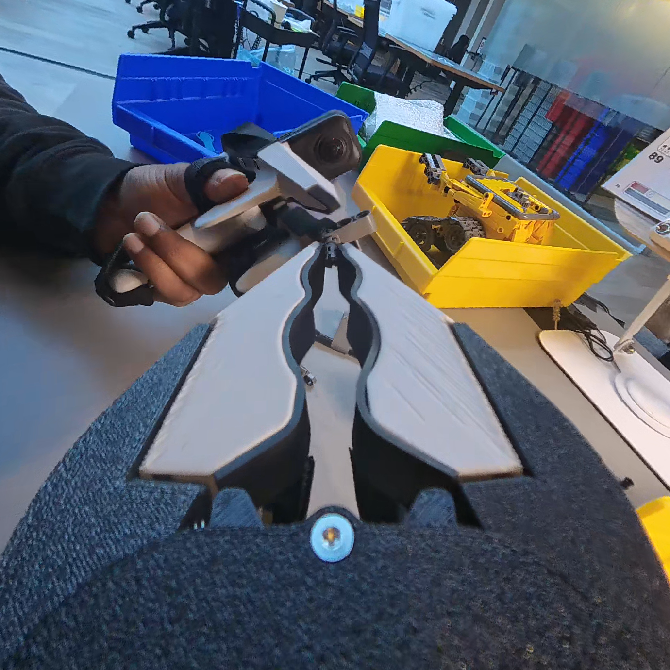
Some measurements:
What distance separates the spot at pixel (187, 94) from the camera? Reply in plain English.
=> It's 19.8 in away.
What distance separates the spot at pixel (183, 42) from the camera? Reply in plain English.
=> It's 127.8 in away.
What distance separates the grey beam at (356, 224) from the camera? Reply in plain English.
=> It's 6.1 in away.
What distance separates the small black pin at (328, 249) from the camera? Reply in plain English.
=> It's 5.3 in away.
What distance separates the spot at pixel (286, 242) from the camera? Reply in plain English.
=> It's 8.3 in away.
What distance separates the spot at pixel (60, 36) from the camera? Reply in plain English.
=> It's 101.6 in away.
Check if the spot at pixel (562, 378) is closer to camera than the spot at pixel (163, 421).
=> no
